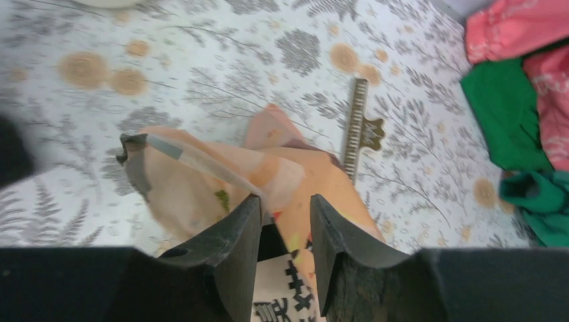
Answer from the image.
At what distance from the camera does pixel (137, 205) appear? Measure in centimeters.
26.8 cm
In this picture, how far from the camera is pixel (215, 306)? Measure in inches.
2.4 in
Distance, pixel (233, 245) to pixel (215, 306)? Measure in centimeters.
2.2 cm
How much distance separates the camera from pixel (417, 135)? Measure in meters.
0.378 m
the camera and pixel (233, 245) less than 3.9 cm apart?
nope
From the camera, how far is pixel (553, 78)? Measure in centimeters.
38.3 cm
